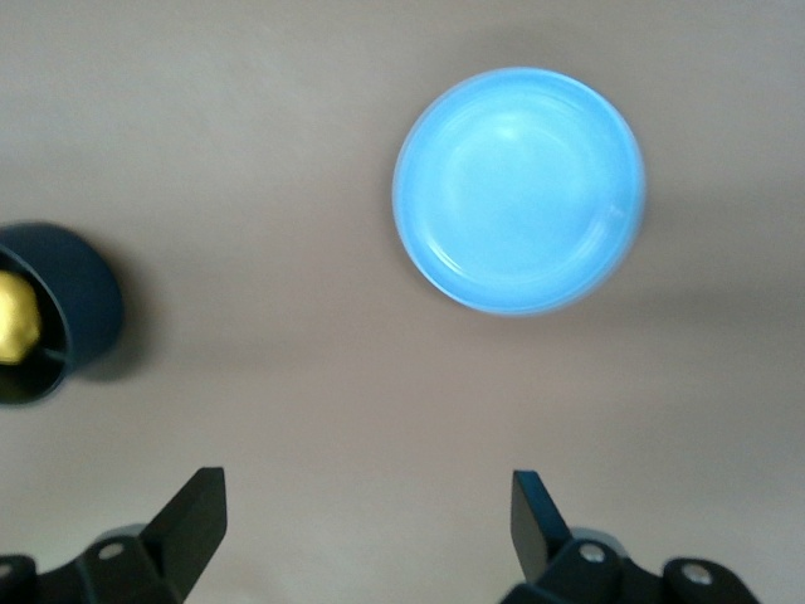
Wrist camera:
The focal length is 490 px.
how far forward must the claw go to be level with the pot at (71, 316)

0.278 metres.

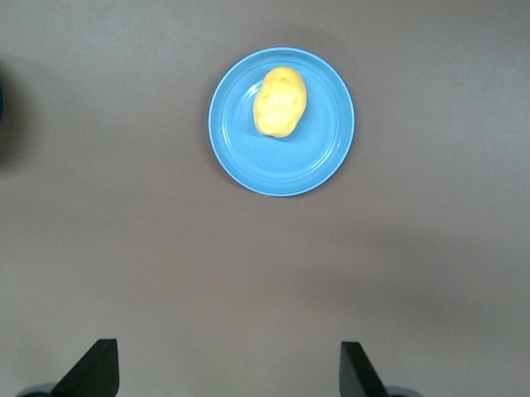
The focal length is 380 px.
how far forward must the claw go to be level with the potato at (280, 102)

0.340 metres.

